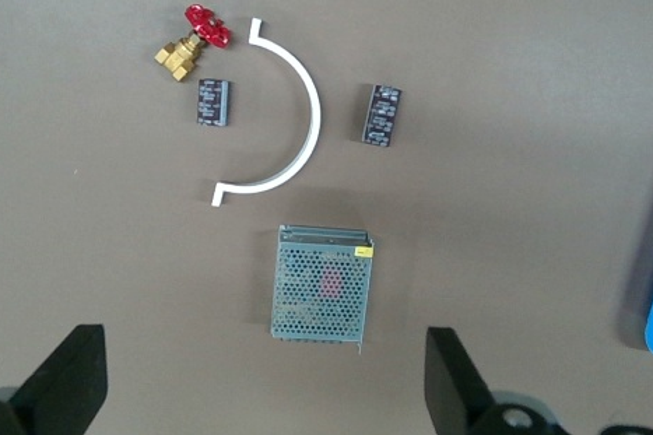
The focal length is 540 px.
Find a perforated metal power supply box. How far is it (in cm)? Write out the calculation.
Location: (325, 263)
Opposite edges: (316, 340), (327, 228)
Apparent size = √((327 - 316)² + (340 - 228)²) = 113 px
Actual size ≈ 12.4 cm
Distance from the camera = focal length × actual size / apparent size = 540 × 12.4 / 113 = 59.3 cm
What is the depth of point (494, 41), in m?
0.579
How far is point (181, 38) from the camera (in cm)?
55.1
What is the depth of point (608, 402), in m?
0.667
